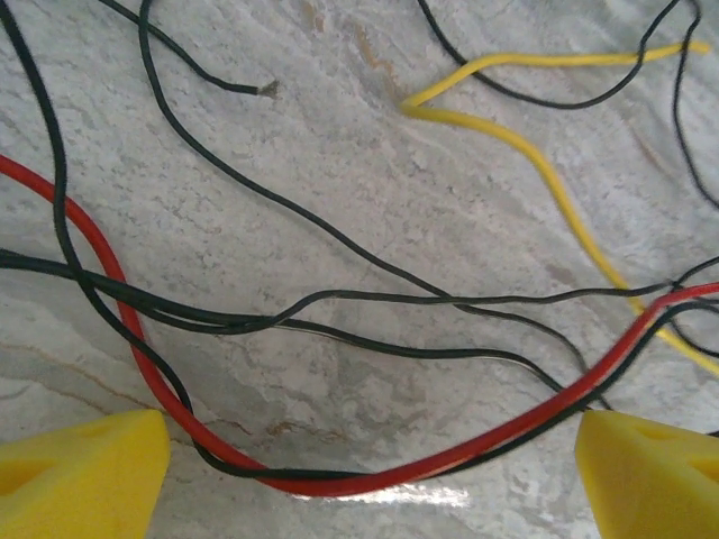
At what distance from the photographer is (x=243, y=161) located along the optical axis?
110 mm

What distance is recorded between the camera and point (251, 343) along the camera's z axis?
0.362ft

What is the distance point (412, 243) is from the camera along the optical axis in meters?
0.124

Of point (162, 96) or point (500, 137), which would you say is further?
point (500, 137)

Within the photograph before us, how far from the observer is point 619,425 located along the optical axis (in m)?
0.081

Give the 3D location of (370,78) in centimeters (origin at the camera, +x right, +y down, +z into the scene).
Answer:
(0.1, -5.3, 12.1)

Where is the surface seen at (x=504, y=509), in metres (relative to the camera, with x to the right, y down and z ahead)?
(0.042, 0.072, 0.132)

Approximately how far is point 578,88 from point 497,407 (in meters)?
0.105

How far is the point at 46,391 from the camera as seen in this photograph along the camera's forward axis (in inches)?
3.81

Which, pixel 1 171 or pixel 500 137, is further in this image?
pixel 500 137

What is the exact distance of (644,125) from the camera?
151mm

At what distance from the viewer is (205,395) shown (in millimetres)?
107

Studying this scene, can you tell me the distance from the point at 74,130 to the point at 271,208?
0.154 ft

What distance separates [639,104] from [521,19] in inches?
2.06

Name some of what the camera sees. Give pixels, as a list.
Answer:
- black cable (337, 295)
- red cable (371, 477)

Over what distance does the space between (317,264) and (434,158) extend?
0.150 feet

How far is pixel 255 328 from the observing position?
0.362 feet

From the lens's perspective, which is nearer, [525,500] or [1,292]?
[1,292]
